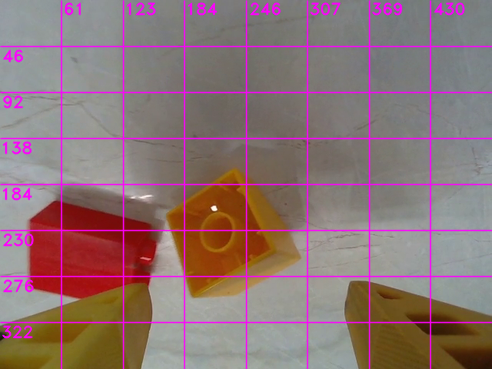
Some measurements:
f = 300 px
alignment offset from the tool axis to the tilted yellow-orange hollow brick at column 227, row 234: left 0.7 centimeters, up 1.1 centimeters
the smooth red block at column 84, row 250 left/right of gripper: left
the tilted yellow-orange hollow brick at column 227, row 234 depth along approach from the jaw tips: 1.8 centimeters
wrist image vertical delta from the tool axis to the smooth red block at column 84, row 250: up 0.5 centimeters
